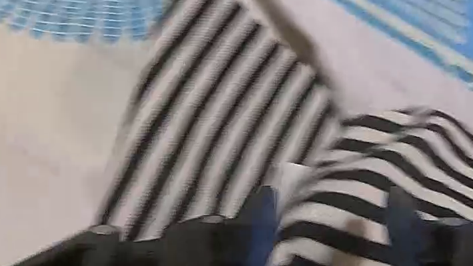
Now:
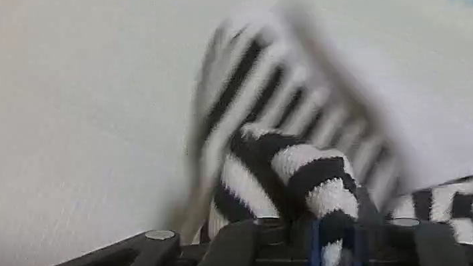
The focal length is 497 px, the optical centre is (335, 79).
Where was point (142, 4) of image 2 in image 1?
out of view
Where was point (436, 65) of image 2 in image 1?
out of view
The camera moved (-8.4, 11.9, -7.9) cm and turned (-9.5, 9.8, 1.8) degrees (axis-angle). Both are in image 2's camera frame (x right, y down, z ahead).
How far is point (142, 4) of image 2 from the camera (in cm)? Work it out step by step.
Same point in image 1: out of view, so can't triangulate
Estimated depth ≈ 25.5 cm
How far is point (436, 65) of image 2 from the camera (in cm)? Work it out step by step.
Same point in image 1: out of view, so can't triangulate
Estimated depth ≈ 34.1 cm
